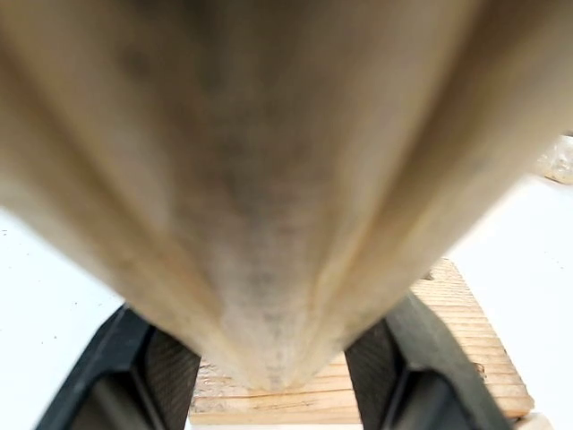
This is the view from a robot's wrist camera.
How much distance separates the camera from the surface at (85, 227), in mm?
About 57 mm
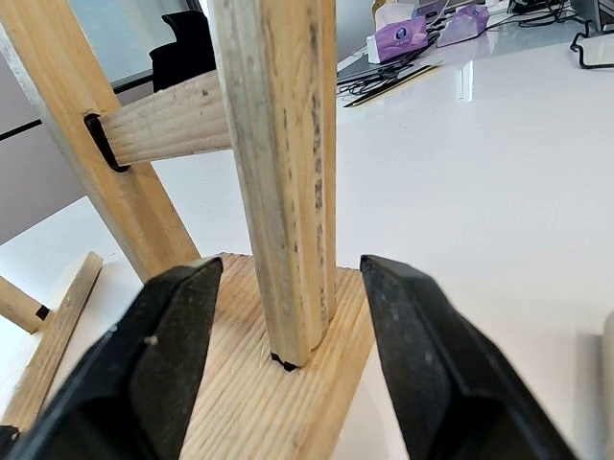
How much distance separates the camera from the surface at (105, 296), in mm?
About 285 mm
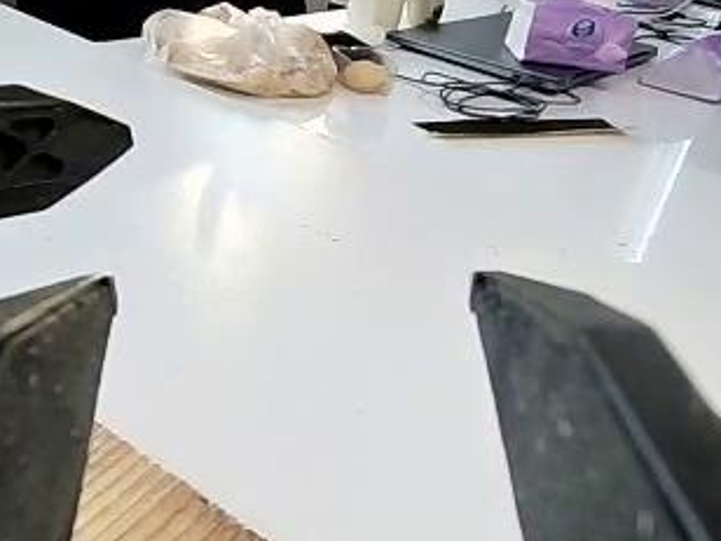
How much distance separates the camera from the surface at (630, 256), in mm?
About 453 mm
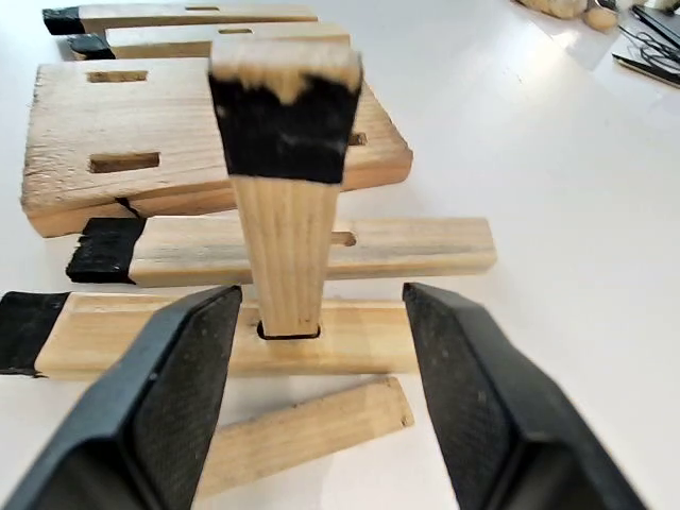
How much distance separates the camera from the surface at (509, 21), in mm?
About 468 mm
